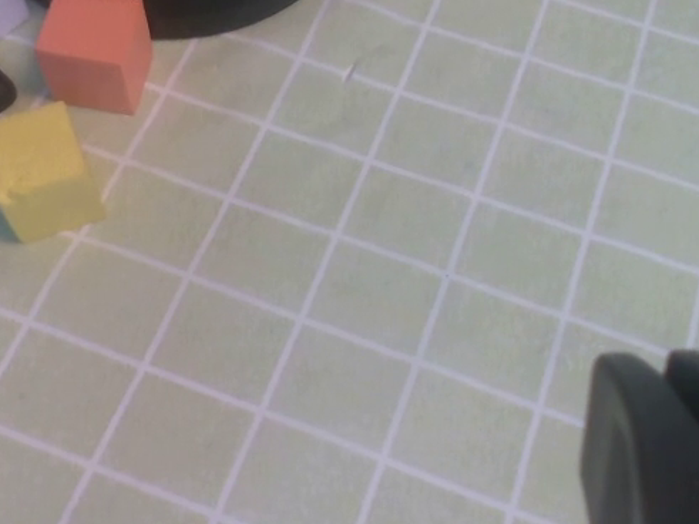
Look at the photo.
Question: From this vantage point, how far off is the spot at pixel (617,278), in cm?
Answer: 34.9 centimetres

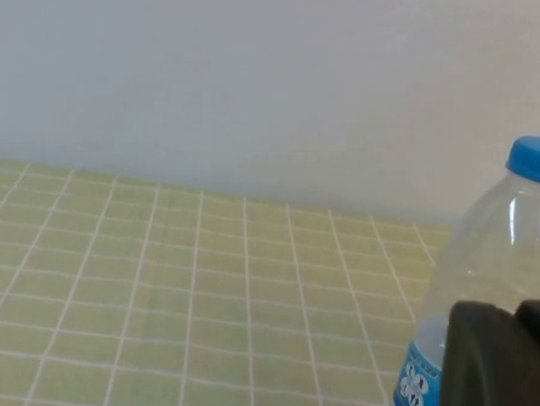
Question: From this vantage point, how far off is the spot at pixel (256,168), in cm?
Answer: 80.2 centimetres

